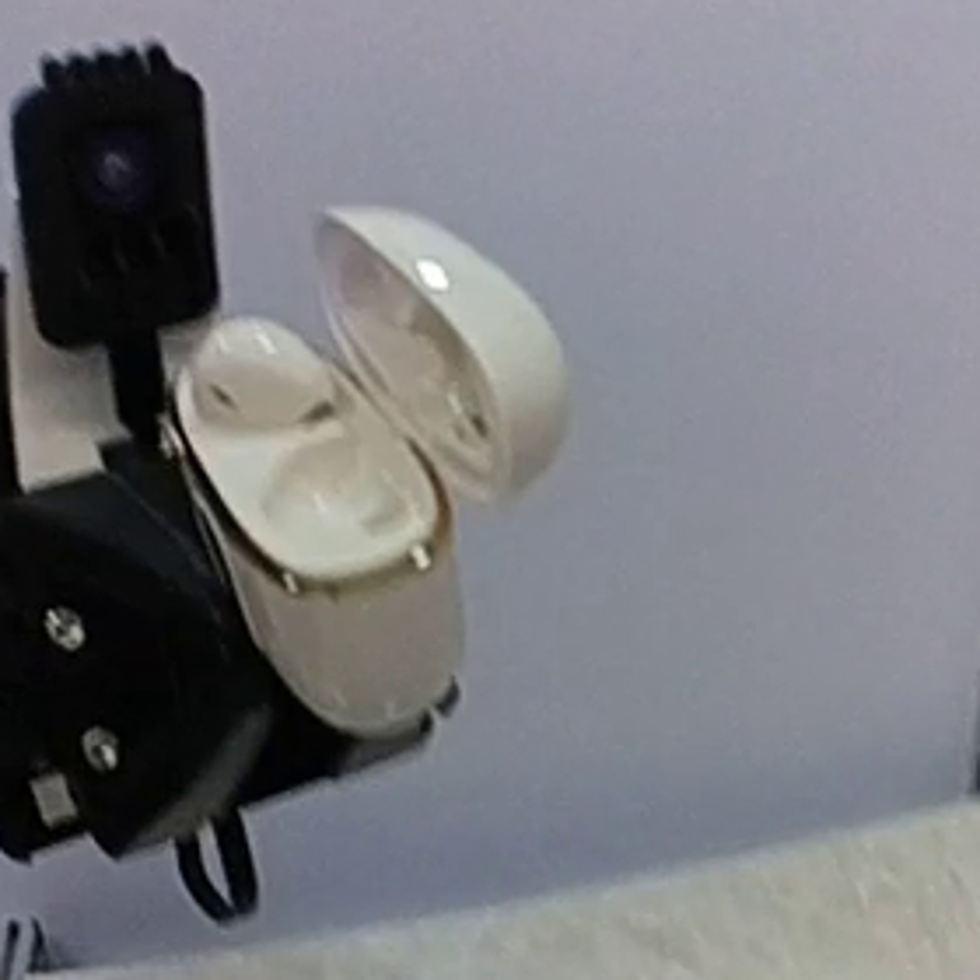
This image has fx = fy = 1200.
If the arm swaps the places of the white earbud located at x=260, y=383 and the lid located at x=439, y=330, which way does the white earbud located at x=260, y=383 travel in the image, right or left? right
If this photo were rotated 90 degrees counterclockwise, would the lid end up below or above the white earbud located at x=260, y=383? above
